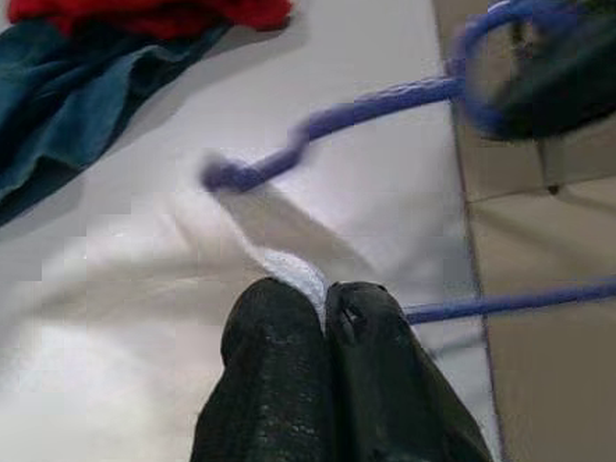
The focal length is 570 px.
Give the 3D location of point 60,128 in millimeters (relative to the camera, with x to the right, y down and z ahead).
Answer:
(-198, -82, 444)

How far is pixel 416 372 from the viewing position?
6.6 centimetres

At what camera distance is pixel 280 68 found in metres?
0.41

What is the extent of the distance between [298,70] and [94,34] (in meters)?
0.20

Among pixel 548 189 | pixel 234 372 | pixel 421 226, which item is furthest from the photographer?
pixel 548 189

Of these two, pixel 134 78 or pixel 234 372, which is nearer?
pixel 234 372

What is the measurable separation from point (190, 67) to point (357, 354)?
1.418 feet

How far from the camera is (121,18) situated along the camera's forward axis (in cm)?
46.1

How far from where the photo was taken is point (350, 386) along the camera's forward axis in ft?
0.21

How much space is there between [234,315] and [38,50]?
503 mm

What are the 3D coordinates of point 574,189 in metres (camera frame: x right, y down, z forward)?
(0.499, -0.076, 1.096)

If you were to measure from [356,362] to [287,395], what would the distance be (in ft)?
0.04

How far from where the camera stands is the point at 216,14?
46.3 cm

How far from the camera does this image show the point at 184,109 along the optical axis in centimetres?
43.0

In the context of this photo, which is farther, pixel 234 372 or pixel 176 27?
pixel 176 27

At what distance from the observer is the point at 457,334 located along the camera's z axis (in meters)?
0.24

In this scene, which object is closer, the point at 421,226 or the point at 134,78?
the point at 421,226

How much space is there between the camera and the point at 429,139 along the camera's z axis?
0.32 m

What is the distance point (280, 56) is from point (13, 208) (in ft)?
0.80

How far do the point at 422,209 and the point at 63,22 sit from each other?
363mm

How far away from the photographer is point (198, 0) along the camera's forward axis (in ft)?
1.47

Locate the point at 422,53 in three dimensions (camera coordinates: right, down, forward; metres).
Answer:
(0.072, -0.112, 0.367)

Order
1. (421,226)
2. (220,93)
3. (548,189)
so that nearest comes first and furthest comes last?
(421,226) < (220,93) < (548,189)
